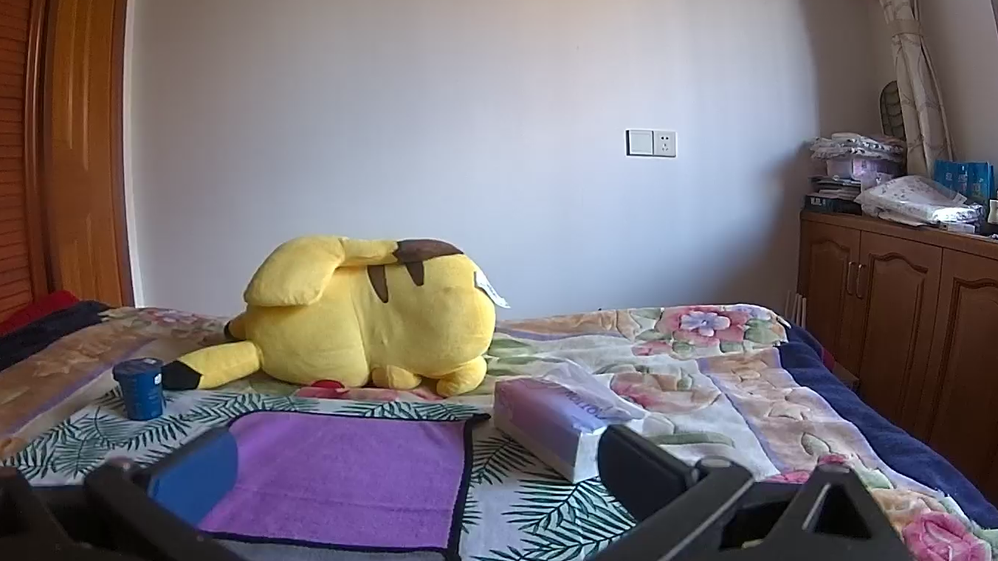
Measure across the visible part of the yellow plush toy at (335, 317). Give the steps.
True span: about 21.3 cm
Edge pixels: (334, 379), (337, 237)
Apparent span = sqrt((337 - 334)^2 + (379 - 237)^2) = 142 px
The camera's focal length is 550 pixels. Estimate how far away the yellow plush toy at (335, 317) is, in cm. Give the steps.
Distance from the camera = focal length * true span / apparent span = 550 * 21.3 / 142 = 82.5 cm
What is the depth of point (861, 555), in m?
0.050
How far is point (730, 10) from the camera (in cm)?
146.8
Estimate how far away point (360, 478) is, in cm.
49.7
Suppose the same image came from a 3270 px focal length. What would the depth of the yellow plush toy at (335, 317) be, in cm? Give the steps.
Distance from the camera = focal length * true span / apparent span = 3270 * 21.3 / 142 = 490.5 cm
